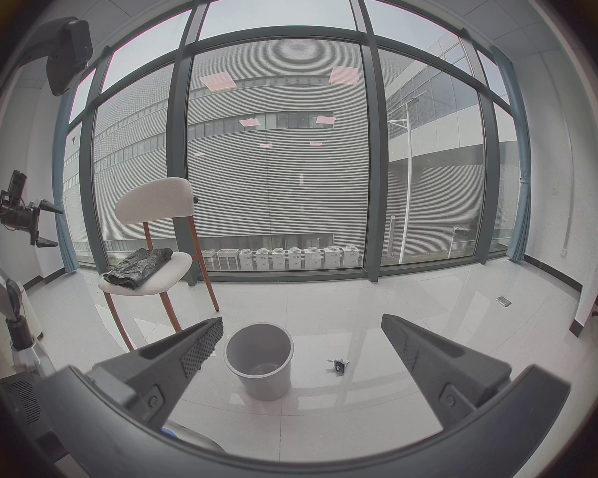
Measured in 3D, the distance from pixel (426, 313) to pixel (207, 251) is 161.8 cm.
Pixel (201, 282) sits 121.5 cm from the camera.
The camera sees pixel (194, 274) at a depth of 118.5 cm.
